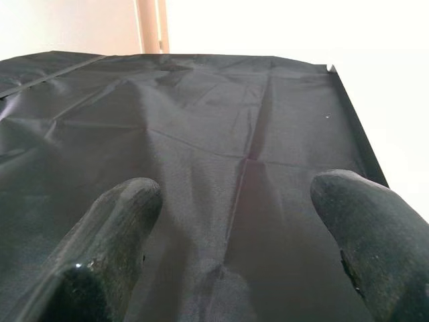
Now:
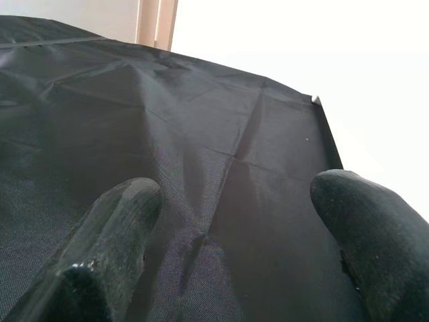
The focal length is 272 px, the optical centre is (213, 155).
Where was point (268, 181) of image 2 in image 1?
[288, 179]
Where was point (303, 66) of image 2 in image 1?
[310, 34]
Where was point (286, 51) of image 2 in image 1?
[289, 23]
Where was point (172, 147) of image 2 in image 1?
[179, 164]
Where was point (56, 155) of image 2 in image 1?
[61, 202]
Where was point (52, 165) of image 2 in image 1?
[57, 214]
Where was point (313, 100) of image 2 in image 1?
[328, 69]
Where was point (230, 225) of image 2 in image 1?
[250, 243]
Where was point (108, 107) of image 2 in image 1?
[111, 133]
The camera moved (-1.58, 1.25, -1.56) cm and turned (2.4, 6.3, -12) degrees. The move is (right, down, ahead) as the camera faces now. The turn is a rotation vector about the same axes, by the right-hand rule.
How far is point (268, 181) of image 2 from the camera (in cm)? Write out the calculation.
Match in image 1: (288, 179)
Lens distortion: small
With the camera's turn undone = (288, 179) rotated by (-2.4, -6.3, 12) degrees = (250, 202)
Shift in y = 202 - 181 = 21 px
Pixels from centre = 202 - 155 = 47 px
Depth = (focal length * move down - pixels from centre * move ahead) / shift = (272 * 1.25 - 47 * (-1.56)) / 21 = (340 - (-73.32)) / 21 = 413.32 / 21 = 19.7 cm
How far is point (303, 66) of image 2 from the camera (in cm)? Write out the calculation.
Match in image 1: (310, 34)
Lens distortion: small
With the camera's turn undone = (310, 34) rotated by (-2.4, -6.3, 12) degrees = (297, 70)
Shift in x = 297 - 303 = -6 px, too small to triangulate
Estimated depth ≈ 51.4 cm
